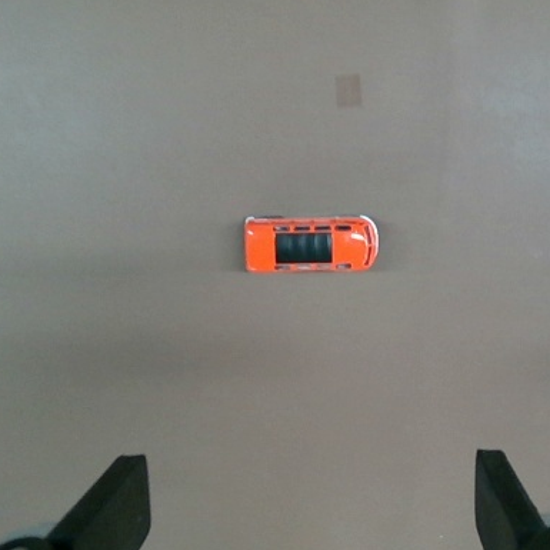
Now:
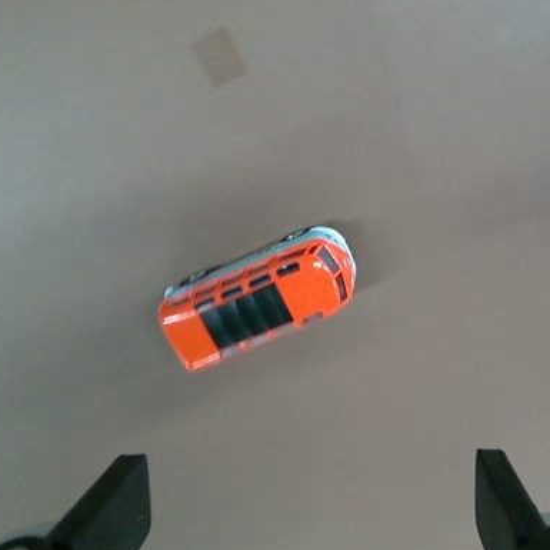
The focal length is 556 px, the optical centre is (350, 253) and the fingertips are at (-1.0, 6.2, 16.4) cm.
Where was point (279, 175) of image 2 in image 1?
[353, 174]
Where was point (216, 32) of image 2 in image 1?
[353, 75]
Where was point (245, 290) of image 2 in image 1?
[310, 230]
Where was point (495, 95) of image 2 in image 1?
[503, 180]
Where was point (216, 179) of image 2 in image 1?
[313, 161]
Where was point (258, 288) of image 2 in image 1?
[320, 232]
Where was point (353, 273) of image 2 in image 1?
[375, 254]
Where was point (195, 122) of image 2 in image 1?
[315, 121]
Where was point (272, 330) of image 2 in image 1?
[315, 263]
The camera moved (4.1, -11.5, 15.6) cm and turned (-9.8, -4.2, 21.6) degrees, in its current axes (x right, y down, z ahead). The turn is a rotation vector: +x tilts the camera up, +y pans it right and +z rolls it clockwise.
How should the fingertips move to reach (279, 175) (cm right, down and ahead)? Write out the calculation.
In image 1: (353, 174)
Lens distortion: small
Corrected for the turn = (353, 174) rotated by (9.8, 4.2, -21.6) degrees = (345, 73)
Shift in y = 73 - 175 = -102 px
Pixels from centre = 73 - 253 = -180 px
Depth = (focal length · move down - pixels from centre · move ahead) / shift = (556 · (-11.5) - (-180) · 15.6) / (-102) = (-6394 - (-2808)) / (-102) = -3586 / (-102) = 35.2 cm
Right of the camera = (x - centre x) · depth / focal length = (279 - 350) · 35.2 / 556 = -4.5 cm
Down from the camera = (y - centre y) · depth / focal length = (175 - 253) · 35.2 / 556 = -4.9 cm
From the fingertips = (right, down, depth) - fingertips = (-4.5, -4.9, 35.2) - (-1.0, 6.2, 16.4) = (-3.5, -11.1, 18.8) cm
Between the fingers? no
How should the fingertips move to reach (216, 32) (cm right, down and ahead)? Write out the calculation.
In image 1: (353, 75)
Lens distortion: small
Corrected for the turn = (353, 75) rotated by (9.8, 4.2, -21.6) degrees = (305, -30)
Shift in x = 305 - 216 = 89 px
Pixels from centre = 305 - 350 = -45 px
Depth = (focal length · move right - pixels from centre · move ahead) / shift = (556 · 4.1 - (-45) · 15.6) / 89 = (2279.6 - (-702)) / 89 = 2981.6 / 89 = 33.5 cm
Right of the camera = (x - centre x) · depth / focal length = (216 - 350) · 33.5 / 556 = -8.1 cm
Down from the camera = (y - centre y) · depth / focal length = (32 - 253) · 33.5 / 556 = -13.3 cm
From the fingertips = (right, down, depth) - fingertips = (-8.1, -13.3, 33.5) - (-1.0, 6.2, 16.4) = (-7.1, -19.5, 17.1) cm
Between the fingers? no
